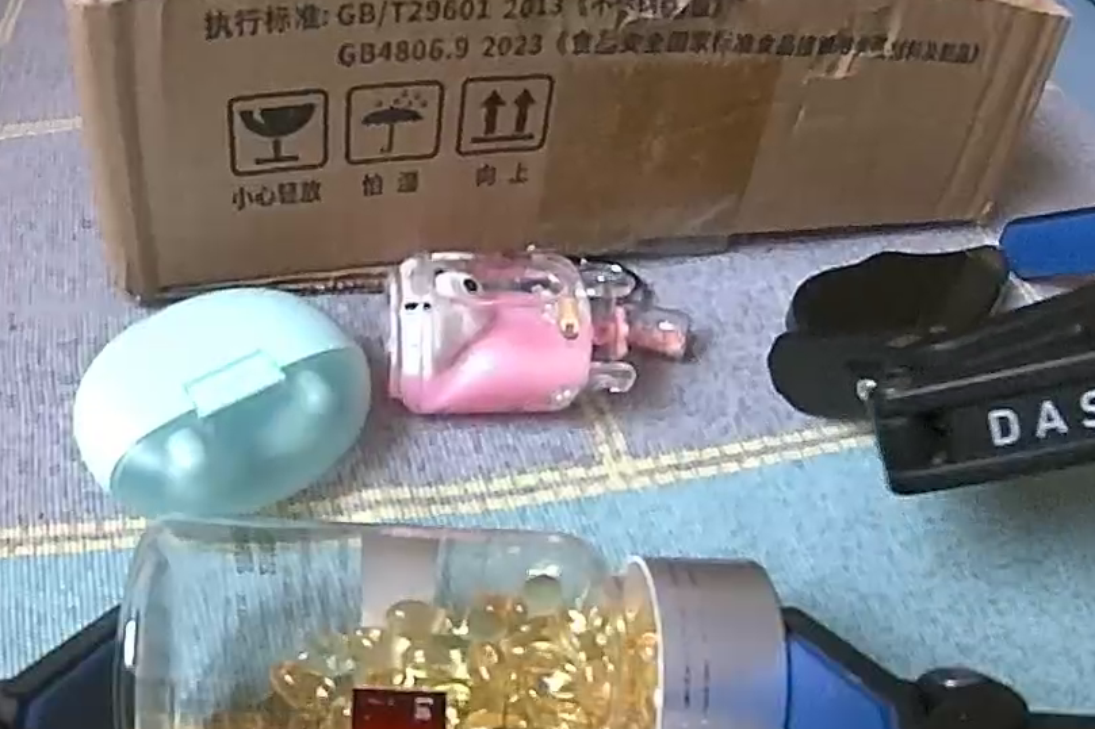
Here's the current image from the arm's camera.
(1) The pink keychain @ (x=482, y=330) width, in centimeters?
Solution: about 3.5 centimeters
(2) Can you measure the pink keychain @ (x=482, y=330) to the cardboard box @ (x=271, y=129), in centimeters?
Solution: about 6.0 centimeters
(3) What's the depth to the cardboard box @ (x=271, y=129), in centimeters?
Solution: about 19.9 centimeters
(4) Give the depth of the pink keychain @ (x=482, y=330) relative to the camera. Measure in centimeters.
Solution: about 20.3 centimeters
